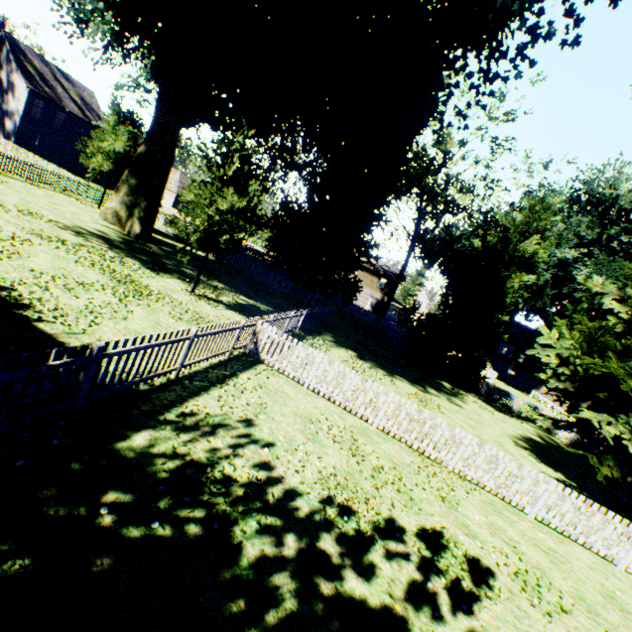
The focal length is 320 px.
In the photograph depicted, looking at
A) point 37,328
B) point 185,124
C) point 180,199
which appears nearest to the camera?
point 37,328

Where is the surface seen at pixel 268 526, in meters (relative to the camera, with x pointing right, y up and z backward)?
(-0.73, -3.20, -4.82)

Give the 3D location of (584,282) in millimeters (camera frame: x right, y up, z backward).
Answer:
(11083, 1383, -13084)

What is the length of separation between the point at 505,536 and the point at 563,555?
1914 millimetres

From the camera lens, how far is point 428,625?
4.49 meters

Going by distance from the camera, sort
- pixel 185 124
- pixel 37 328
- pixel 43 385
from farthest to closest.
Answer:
pixel 185 124 > pixel 37 328 > pixel 43 385

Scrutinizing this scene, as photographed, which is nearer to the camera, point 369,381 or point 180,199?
point 369,381

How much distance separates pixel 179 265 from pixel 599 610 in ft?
71.6

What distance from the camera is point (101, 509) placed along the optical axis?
386 cm

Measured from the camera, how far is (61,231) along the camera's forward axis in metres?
14.8

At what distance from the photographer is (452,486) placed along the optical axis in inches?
334

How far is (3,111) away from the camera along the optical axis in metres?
36.4

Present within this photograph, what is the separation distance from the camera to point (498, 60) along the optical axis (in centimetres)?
1323

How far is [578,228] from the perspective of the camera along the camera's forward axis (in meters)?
37.0

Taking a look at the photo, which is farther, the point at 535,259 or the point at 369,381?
the point at 535,259

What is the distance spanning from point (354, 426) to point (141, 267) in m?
12.0

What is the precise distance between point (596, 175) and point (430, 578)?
170 feet

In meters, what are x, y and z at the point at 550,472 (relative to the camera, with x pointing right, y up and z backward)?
(10.54, -7.07, -14.27)

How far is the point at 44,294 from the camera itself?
8.32 metres

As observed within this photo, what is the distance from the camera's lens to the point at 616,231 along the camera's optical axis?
34670 millimetres

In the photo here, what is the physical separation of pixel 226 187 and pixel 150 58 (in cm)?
2491

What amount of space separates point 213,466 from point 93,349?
2.70m

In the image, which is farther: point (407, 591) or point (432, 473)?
point (432, 473)
